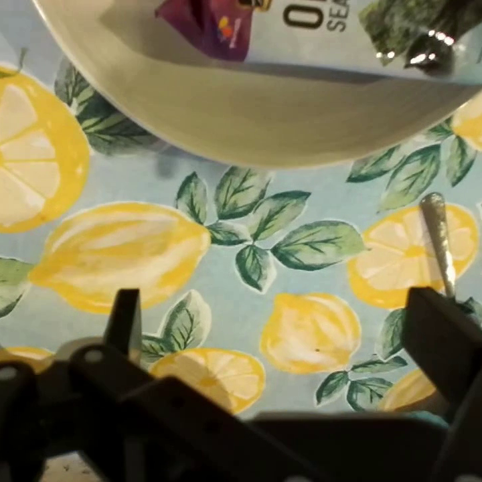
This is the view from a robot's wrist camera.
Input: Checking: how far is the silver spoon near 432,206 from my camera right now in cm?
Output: 26.8 cm
